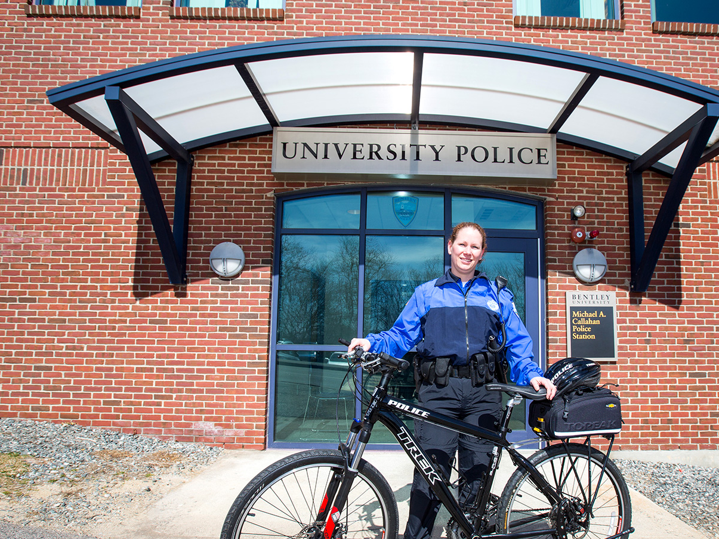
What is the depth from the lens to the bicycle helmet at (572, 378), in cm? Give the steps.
Opposite edges: (545, 377), (598, 364)
Actual size across the view ≈ 28.3 cm
Size in the image = sqrt((598 - 545)^2 + (377 - 364)^2) = 55 px
Focal length ≈ 460 px
Distance = focal length * actual size / size in the image = 460 * 28.3 / 55 = 236.7 cm
